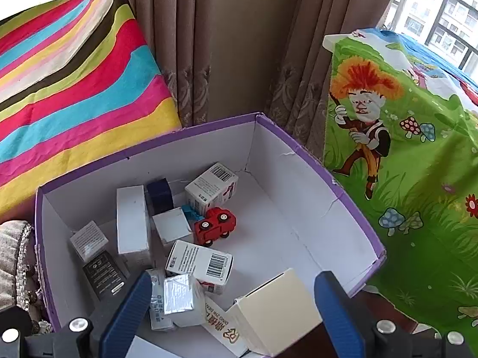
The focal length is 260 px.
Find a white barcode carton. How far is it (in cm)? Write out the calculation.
Pixel: (213, 187)
Edge pixels: (189, 205), (233, 173)
Apparent size = sqrt((233 - 189)**2 + (205 - 173)**2) = 54 px
Physical size ~ 7.3 cm
Distance = focal length * physical size / apparent size = 260 * 7.3 / 54 = 35.1 cm
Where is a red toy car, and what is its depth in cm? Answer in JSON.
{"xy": [219, 222], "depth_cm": 32.3}
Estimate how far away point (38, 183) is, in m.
0.239
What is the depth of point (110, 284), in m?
0.239
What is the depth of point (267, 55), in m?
0.825
